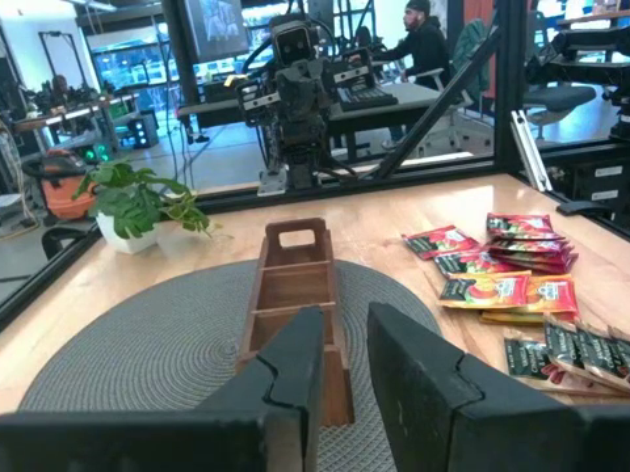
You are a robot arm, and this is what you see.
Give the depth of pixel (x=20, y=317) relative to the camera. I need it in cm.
50.0 cm.
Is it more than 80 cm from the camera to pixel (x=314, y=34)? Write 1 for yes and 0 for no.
0
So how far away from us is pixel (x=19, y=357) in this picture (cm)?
42.1 cm.
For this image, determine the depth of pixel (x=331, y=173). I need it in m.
0.764 m.
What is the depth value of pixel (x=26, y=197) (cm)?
349.3 cm.
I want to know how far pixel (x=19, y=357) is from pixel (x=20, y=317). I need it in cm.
9.9 cm.
